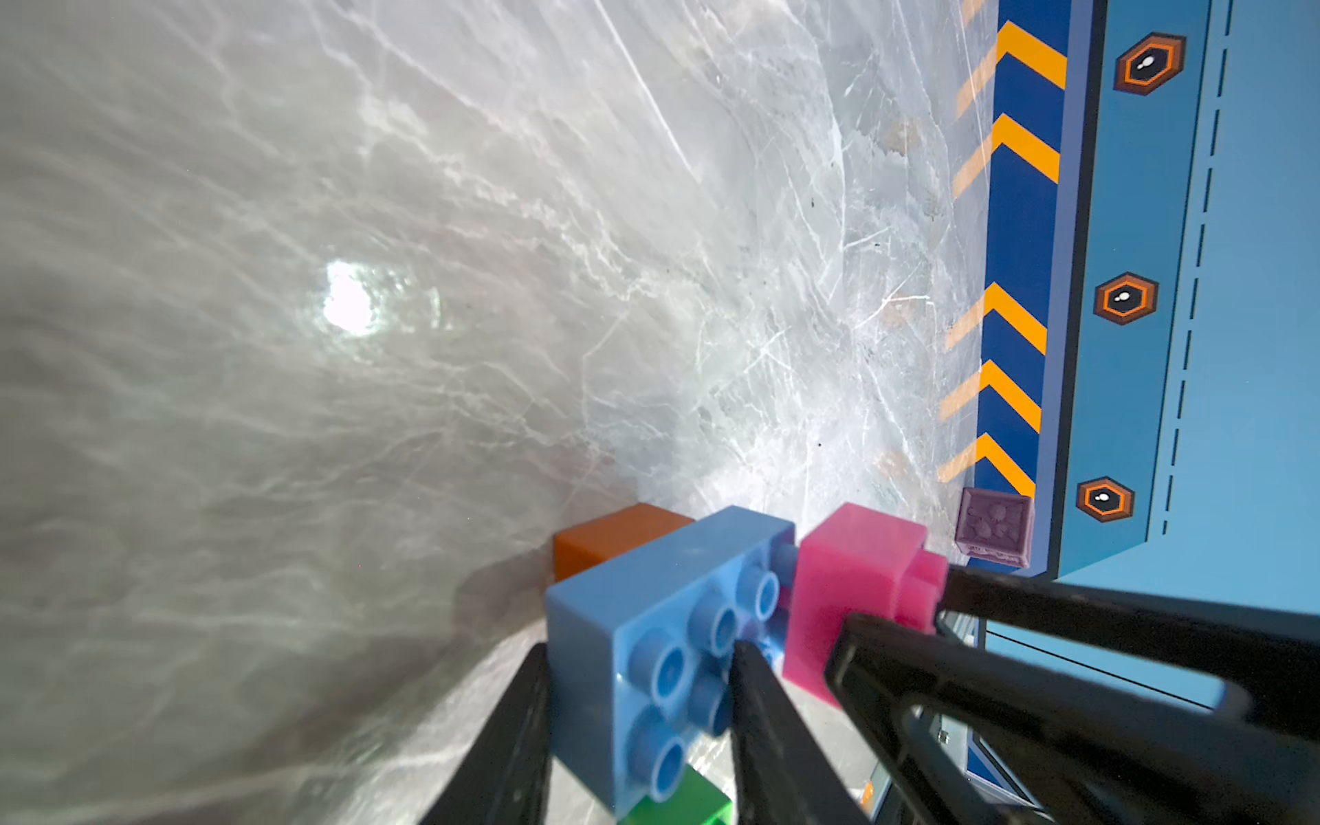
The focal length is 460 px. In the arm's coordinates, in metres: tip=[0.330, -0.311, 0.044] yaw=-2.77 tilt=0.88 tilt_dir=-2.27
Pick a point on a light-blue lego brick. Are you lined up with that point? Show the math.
Light-blue lego brick: at (658, 628)
Where the gripper would land, going straight down: (646, 667)
Gap right in the image ≈ -0.009 m (measured in the arm's xy plane; from this camera angle, the point appears right of the landing spot)
Gap up in the image ≈ 0.015 m
Image right, in the arm's axes = (cos(yaw), sin(yaw)) = (cos(-2.77), sin(-2.77)) = (-0.932, -0.363)
Image up, in the arm's axes = (-sin(yaw), cos(yaw)) = (0.363, -0.932)
Move = gap right * image right + gap up * image up = -0.009 * (-0.932, -0.363) + 0.015 * (0.363, -0.932) = (0.014, -0.011) m
New position = tip + move = (0.330, -0.311) + (0.014, -0.011) = (0.344, -0.322) m
Length of the move = sqrt(0.014^2 + (-0.011)^2) = 0.018 m
Lined up (within 0.02 m)? 0.018 < 0.02, so yes
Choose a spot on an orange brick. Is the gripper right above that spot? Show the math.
Orange brick: at (608, 535)
Where the gripper would land, going straight down: (646, 667)
Gap right in the image ≈ 0.007 m (measured in the arm's xy plane; from this camera angle, the point appears left of the landing spot)
Gap up in the image ≈ 0.020 m
Image right, in the arm's axes = (cos(yaw), sin(yaw)) = (cos(-2.77), sin(-2.77)) = (-0.932, -0.363)
Image up, in the arm's axes = (-sin(yaw), cos(yaw)) = (0.363, -0.932)
Move = gap right * image right + gap up * image up = 0.007 * (-0.932, -0.363) + 0.020 * (0.363, -0.932) = (0.001, -0.021) m
New position = tip + move = (0.330, -0.311) + (0.001, -0.021) = (0.331, -0.332) m
Length of the move = sqrt(0.001^2 + (-0.021)^2) = 0.021 m
Lined up (within 0.02 m)? 0.021 >= 0.02, so no
